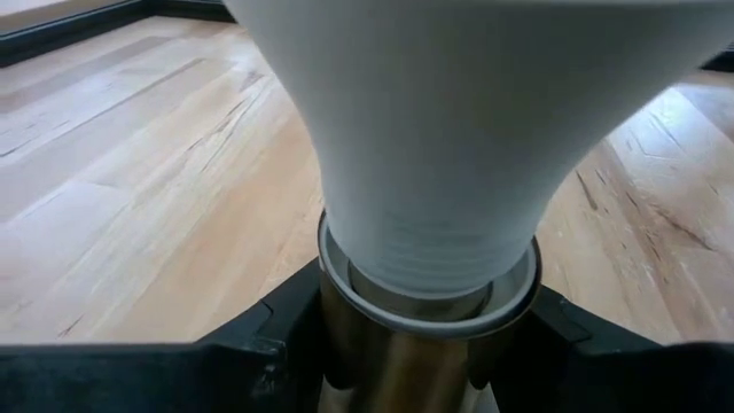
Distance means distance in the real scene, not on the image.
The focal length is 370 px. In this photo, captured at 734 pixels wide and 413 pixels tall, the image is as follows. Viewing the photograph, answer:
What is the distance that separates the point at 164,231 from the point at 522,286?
0.543 ft

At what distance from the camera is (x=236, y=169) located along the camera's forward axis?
218 mm

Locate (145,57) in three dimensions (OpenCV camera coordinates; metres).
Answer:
(-0.219, -0.149, 0.358)

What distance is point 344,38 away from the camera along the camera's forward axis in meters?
0.040

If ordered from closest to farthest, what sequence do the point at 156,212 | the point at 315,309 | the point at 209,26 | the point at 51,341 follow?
the point at 315,309, the point at 51,341, the point at 156,212, the point at 209,26

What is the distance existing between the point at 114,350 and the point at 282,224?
0.486ft

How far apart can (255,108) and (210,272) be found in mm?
160

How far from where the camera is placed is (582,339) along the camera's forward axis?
60mm

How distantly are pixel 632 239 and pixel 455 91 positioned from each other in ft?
0.611

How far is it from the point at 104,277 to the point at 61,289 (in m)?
0.016

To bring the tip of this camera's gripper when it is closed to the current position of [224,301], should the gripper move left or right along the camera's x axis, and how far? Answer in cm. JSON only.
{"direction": "left", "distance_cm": 6.8}

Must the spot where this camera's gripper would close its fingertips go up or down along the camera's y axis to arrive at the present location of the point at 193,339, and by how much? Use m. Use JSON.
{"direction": "down", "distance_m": 0.028}

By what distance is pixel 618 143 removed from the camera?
0.831ft

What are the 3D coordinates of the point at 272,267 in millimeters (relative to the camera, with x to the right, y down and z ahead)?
(-42, 25, 161)

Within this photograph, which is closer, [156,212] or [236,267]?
[236,267]

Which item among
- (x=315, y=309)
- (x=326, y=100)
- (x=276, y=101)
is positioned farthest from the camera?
(x=276, y=101)

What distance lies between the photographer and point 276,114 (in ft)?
0.895

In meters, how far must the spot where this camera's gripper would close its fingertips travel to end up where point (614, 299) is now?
0.102

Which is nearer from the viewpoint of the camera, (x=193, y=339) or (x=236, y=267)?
(x=193, y=339)

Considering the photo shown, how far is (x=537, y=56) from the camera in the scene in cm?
3.7

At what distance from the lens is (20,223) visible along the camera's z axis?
0.178 m

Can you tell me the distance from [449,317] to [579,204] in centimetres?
16.9

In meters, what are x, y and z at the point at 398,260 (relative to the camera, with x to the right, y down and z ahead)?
(0.005, 0.008, 0.061)

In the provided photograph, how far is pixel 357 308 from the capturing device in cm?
6.5

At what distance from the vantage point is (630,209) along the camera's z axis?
0.653 ft

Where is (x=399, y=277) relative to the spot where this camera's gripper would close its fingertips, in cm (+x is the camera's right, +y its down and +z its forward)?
(-0.5, -0.8, -4.6)

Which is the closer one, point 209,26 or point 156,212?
point 156,212
